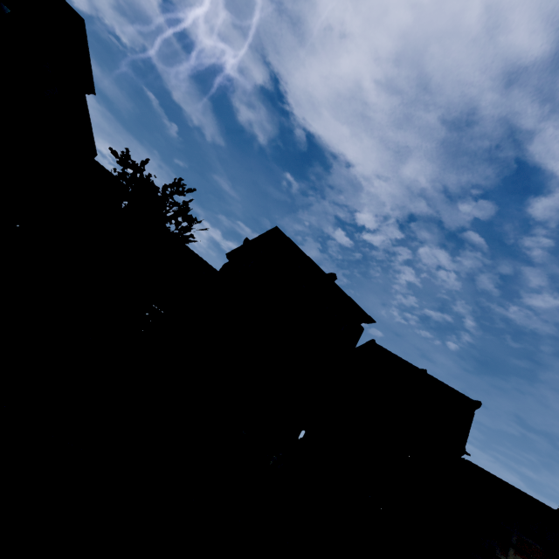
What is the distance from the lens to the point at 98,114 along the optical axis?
239 feet

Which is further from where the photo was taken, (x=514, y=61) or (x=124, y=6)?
(x=514, y=61)

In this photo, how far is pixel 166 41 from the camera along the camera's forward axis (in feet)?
242

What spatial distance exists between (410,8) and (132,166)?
107 meters

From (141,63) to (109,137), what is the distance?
21.0 metres

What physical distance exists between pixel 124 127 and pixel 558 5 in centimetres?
11843

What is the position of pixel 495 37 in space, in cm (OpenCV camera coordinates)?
(6028, -6734, 7794)

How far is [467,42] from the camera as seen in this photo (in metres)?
79.4

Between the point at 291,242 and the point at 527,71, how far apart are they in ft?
350

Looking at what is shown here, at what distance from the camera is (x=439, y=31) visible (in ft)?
261

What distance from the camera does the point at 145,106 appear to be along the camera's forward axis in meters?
76.8

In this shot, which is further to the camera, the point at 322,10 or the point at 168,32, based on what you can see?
the point at 322,10

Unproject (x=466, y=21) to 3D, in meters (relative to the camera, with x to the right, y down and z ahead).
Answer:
(52.03, -71.68, 77.62)

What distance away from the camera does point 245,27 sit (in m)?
77.4

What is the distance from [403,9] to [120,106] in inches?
3235

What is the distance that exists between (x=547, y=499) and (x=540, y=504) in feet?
289

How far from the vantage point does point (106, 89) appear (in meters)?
72.2

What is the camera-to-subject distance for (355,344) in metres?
22.9

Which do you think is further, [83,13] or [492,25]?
[492,25]

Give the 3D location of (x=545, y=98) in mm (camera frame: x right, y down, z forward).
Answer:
(75887, -51713, 79750)

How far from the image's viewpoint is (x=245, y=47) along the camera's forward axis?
79.0 m
